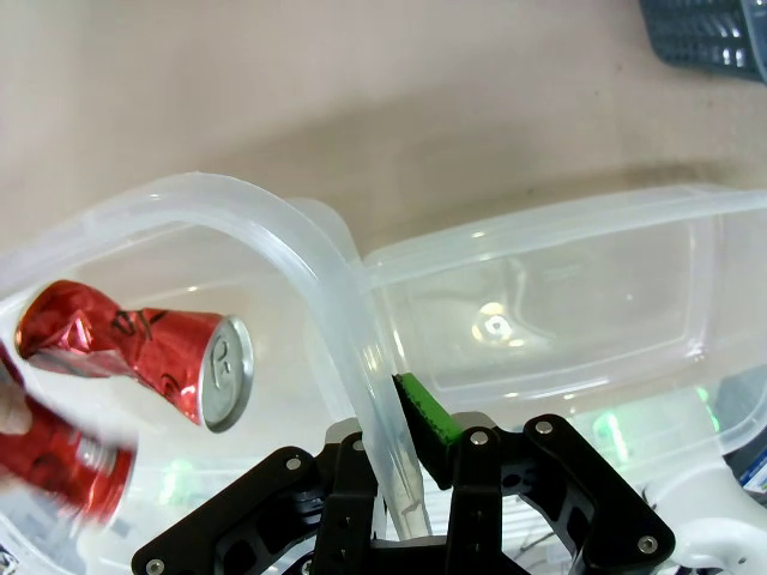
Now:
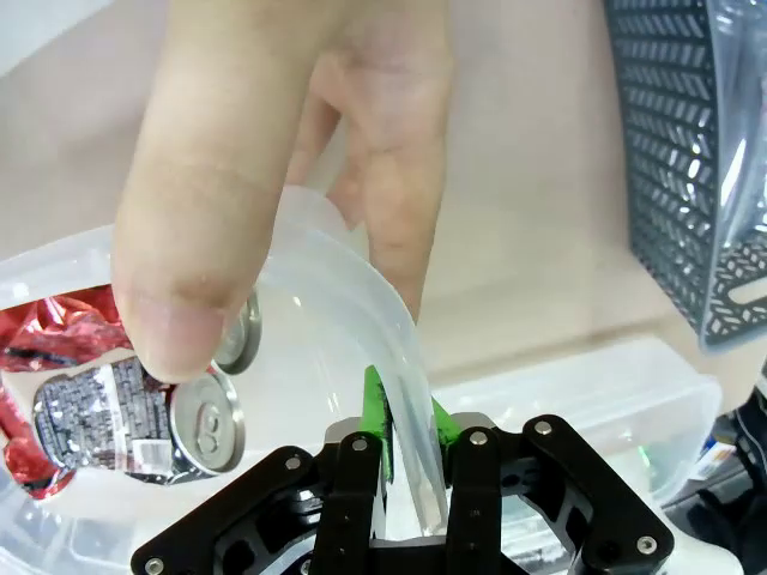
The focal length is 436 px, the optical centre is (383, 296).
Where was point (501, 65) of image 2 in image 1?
out of view
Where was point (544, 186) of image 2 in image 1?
out of view
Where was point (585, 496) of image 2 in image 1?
on the gripper
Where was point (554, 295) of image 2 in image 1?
[565, 95]
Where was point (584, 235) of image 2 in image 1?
[589, 17]
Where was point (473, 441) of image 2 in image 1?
on the gripper
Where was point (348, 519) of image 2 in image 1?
on the gripper
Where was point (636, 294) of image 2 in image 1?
[677, 113]
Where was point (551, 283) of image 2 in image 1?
[559, 76]
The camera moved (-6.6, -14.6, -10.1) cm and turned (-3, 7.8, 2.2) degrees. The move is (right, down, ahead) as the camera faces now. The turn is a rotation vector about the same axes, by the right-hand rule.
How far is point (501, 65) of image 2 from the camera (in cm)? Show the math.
Same point in image 1: out of view, so can't triangulate
Estimated depth ≈ 25.4 cm
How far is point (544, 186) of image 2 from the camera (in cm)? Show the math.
Same point in image 1: out of view, so can't triangulate
Estimated depth ≈ 30.0 cm
